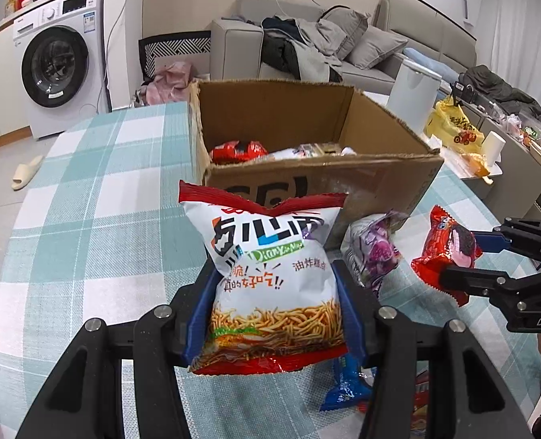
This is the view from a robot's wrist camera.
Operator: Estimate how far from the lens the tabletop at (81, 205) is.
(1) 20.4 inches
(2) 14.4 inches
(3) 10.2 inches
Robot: (3) 10.2 inches
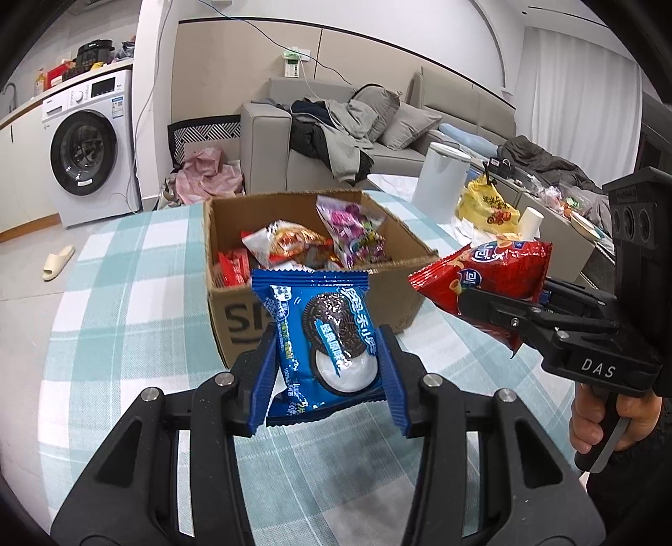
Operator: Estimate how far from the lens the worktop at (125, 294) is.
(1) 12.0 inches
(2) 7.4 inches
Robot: (1) 12.0 inches
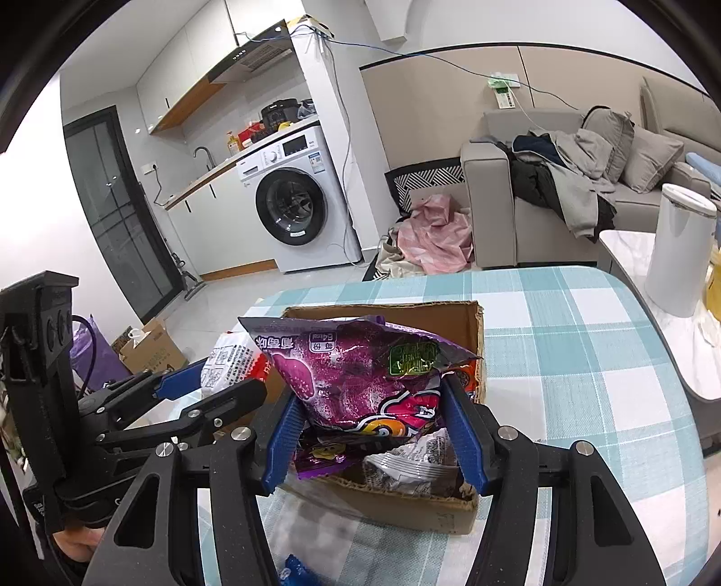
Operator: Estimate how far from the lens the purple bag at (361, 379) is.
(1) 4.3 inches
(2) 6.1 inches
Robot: (1) 4.3 inches
